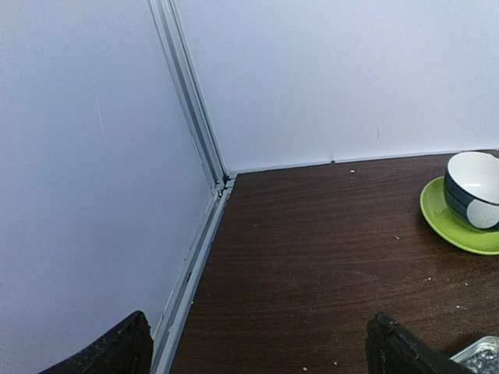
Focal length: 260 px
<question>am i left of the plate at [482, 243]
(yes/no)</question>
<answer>yes</answer>
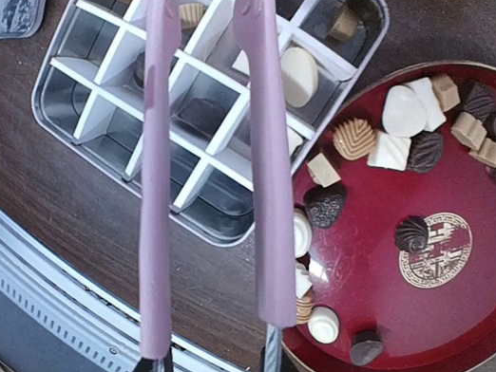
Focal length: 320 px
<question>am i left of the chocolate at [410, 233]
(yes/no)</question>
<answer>yes</answer>
